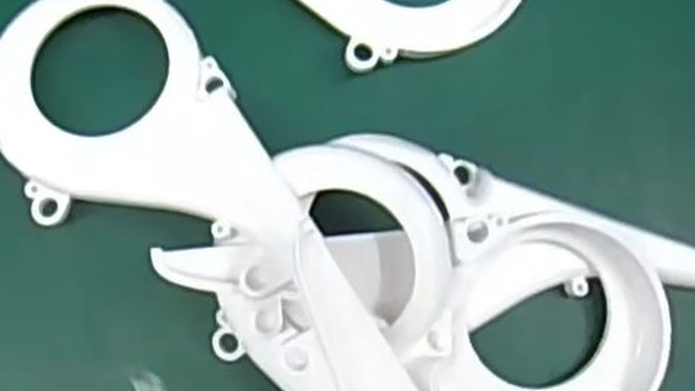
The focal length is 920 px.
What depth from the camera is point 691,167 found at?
20.2 cm

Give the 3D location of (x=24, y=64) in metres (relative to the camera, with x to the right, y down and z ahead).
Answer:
(-0.065, -0.026, 0.179)

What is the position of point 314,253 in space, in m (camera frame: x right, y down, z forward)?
(-0.006, 0.010, 0.154)

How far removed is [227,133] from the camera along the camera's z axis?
0.569 ft

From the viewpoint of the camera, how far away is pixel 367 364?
0.516 feet

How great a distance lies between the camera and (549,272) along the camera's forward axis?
187mm

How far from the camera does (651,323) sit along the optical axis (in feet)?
0.598

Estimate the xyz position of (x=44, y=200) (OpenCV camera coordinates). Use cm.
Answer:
(-6.0, 0.1, 17.6)

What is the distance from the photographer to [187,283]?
0.168 m

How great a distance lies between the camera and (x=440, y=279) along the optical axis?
170 mm

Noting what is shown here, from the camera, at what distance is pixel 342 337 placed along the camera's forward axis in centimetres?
15.6

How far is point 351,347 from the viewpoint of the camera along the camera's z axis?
15.7cm
